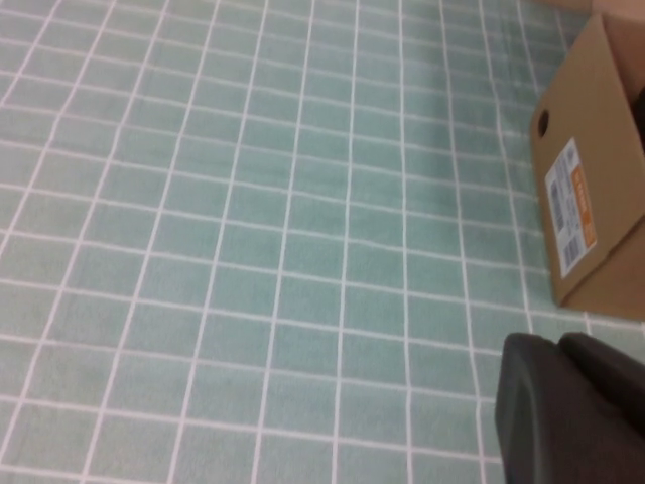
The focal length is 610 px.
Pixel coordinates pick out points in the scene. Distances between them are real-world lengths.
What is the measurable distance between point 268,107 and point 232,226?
0.136 metres

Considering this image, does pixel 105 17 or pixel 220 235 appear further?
pixel 105 17

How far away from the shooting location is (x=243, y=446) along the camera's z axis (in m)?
0.366

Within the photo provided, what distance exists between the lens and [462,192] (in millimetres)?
515

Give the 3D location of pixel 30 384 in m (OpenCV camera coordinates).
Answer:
(-0.172, 0.080, 0.367)

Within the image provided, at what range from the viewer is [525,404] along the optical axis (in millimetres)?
85

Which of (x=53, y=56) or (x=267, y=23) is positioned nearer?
(x=53, y=56)

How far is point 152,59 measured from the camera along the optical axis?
54.7cm

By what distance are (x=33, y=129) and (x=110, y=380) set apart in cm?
22.4

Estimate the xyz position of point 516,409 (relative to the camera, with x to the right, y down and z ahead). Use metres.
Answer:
(0.029, 0.023, 0.089)

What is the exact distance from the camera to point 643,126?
0.490m

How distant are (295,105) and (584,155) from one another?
24.2 centimetres

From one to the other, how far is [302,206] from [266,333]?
11.6 cm

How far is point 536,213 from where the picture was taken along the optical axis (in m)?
0.514

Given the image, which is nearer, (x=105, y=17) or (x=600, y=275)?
(x=600, y=275)

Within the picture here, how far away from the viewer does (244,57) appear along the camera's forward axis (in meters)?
0.569

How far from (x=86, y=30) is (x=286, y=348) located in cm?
35.7

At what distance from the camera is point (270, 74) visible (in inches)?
22.13

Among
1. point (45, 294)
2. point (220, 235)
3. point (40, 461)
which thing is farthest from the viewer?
point (220, 235)

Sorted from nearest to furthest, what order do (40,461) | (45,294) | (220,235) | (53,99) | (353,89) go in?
1. (40,461)
2. (45,294)
3. (220,235)
4. (53,99)
5. (353,89)

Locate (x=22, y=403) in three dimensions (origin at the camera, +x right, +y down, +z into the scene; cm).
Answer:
(-17.4, 9.0, 36.0)

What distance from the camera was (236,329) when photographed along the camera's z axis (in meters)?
0.409

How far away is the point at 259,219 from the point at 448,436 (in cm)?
20.6
